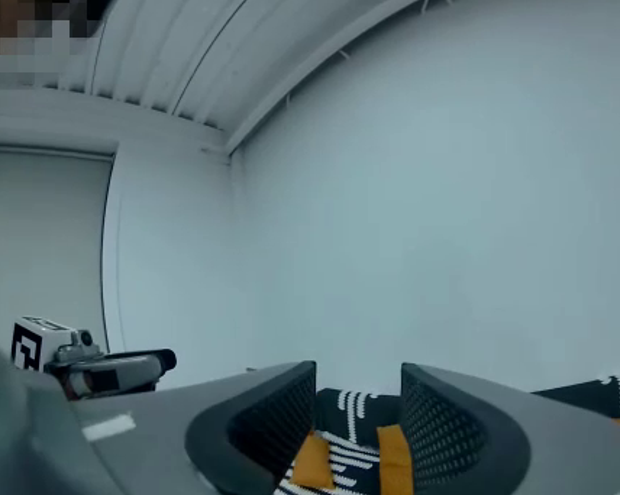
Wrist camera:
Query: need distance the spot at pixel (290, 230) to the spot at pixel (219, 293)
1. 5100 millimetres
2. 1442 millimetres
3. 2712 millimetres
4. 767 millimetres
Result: 4.
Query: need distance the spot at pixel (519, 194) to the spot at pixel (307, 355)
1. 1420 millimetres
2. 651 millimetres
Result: 1.
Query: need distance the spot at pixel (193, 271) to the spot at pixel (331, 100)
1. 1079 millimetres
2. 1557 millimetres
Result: 2.
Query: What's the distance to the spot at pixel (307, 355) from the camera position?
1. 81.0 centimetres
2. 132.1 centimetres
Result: 2.
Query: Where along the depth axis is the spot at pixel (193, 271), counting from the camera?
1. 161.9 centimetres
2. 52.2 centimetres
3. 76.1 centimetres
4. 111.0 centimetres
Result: 1.
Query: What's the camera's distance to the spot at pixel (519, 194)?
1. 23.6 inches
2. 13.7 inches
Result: 1.
